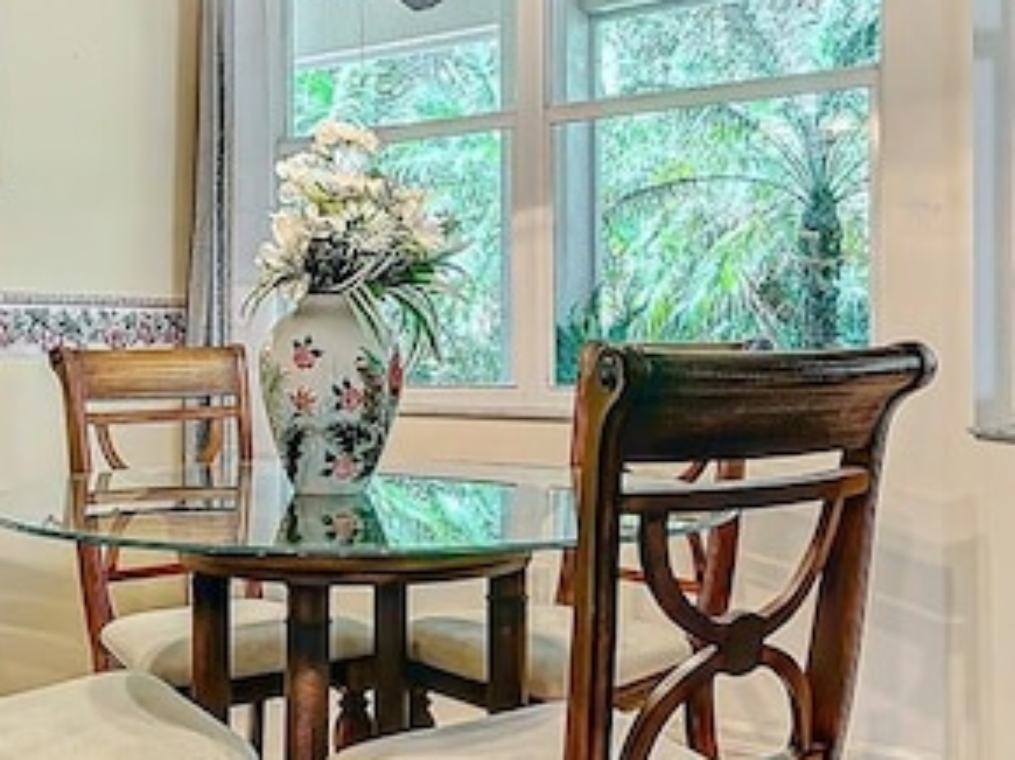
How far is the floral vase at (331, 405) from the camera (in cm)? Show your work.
Edges: (330, 292), (330, 494)
Real size: about 32.2 cm
Size in pixels = 494 - 292 = 202 px
Focal length: about 1290 px
Distance from the camera = focal length * real size / size in pixels = 1290 * 32.2 / 202 = 205.6 cm
